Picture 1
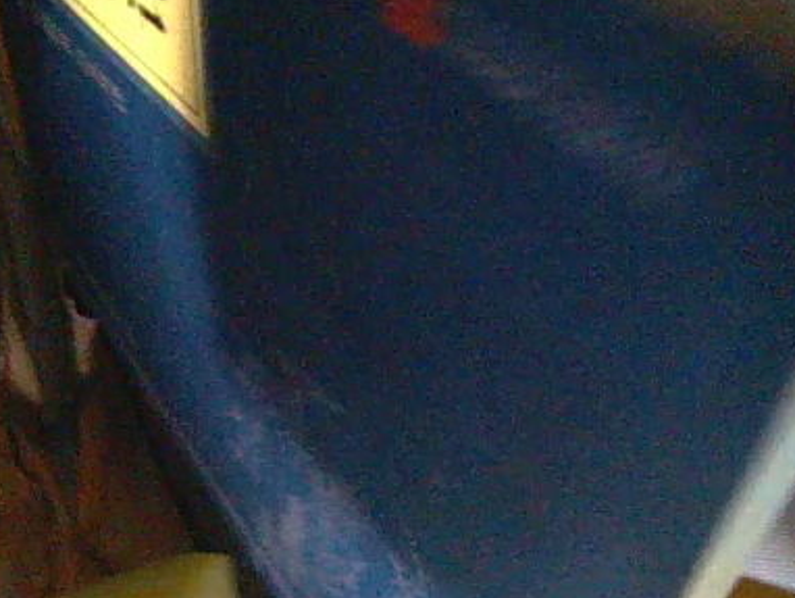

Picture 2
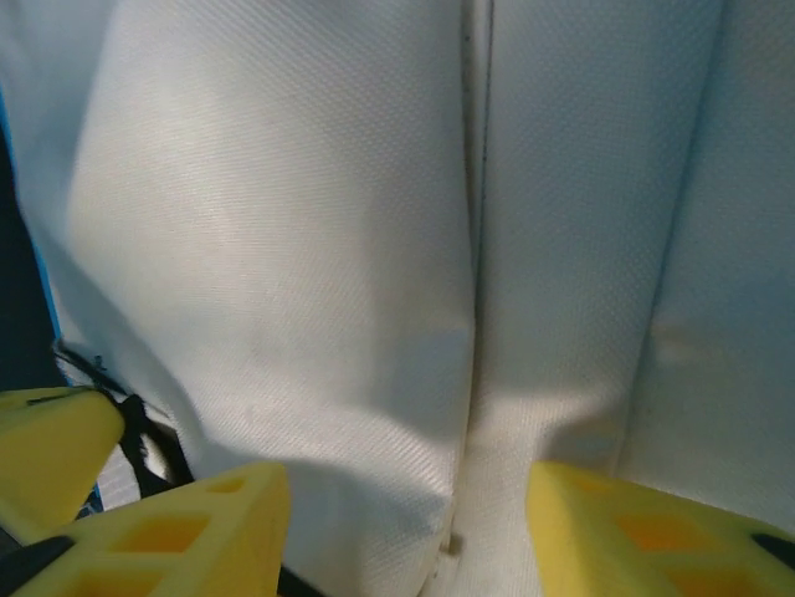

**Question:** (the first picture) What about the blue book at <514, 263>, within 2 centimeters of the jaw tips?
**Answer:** No.

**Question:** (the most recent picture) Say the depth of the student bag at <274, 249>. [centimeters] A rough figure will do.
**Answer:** 10 centimeters.

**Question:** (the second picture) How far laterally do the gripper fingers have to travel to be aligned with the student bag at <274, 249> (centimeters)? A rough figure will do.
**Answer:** Left by 3 centimeters.

